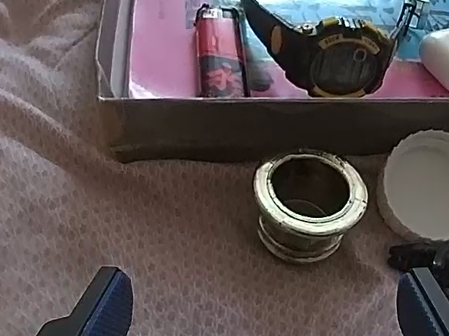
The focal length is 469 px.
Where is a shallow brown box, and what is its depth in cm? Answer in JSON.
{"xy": [353, 129], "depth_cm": 19.5}
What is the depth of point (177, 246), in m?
0.171
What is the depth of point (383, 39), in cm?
20.0
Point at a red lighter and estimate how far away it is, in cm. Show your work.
Pixel: (218, 53)
Edges: (196, 53), (244, 50)
Size in pixels = sqrt((244 - 196)**2 + (53 - 50)**2) = 48 px
True size ~ 2.4 cm
Distance = focal length * true size / size in pixels = 469 * 2.4 / 48 = 23.4 cm
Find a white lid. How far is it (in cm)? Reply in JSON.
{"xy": [432, 190], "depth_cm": 19.4}
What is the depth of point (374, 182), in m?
0.206
